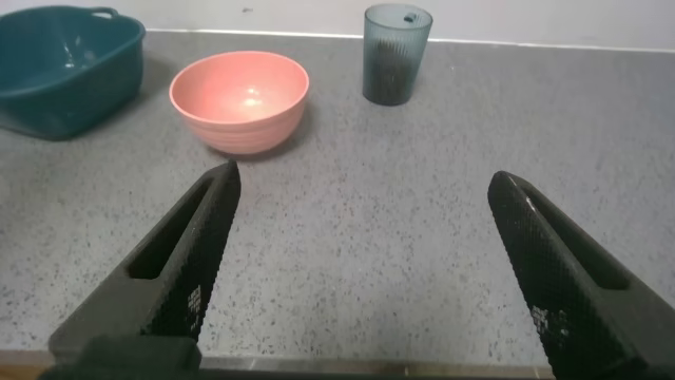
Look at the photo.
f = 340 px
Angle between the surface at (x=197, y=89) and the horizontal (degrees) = 72
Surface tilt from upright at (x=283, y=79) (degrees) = 22
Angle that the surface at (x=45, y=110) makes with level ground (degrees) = 66
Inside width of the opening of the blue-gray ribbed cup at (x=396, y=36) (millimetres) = 79
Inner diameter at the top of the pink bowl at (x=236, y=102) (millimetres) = 137
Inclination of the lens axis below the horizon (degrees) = 46
